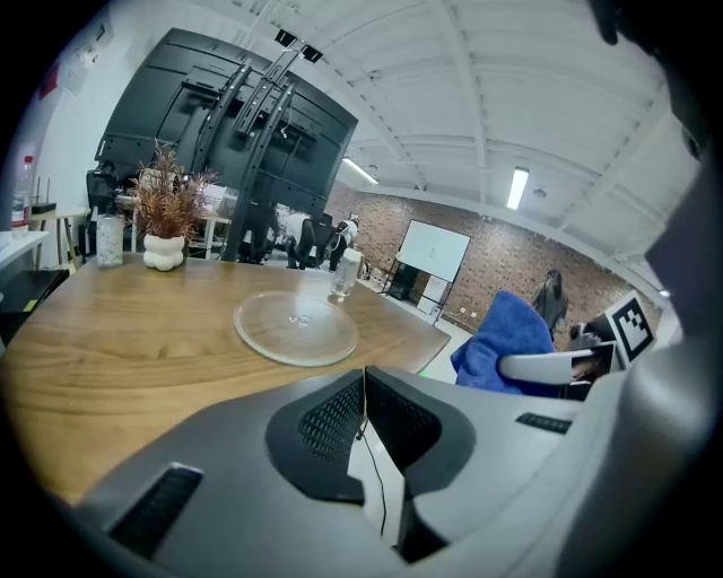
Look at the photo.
Quick sanity check: point (249, 198) more than 50 in out from the camera? (yes/no)
no
Order point (275, 218) and the plate near (296, 329) by distance to the camera: which is closest? Answer in a sentence.
That would be the plate near (296, 329).
The plate near (296, 329) and point (234, 324): distance? Tell me briefly.
4.4 in or so.
Point (238, 318) and point (360, 147): how much farther off is the second one? Tell me briefly.
Something like 103.7 in.
what is distance between point (298, 355) and point (275, 218)
Answer in a sentence.
I'd say 91.3 in.
